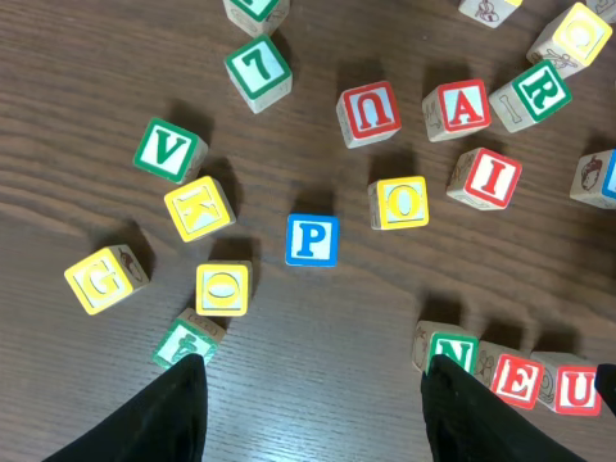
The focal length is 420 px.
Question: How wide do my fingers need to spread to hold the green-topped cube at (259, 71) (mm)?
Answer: 31 mm, roughly.

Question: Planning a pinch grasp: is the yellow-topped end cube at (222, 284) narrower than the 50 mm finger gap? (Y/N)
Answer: Y

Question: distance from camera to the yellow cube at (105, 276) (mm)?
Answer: Roughly 239 mm from the viewpoint.

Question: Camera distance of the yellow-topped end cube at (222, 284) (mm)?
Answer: 243 mm, roughly.

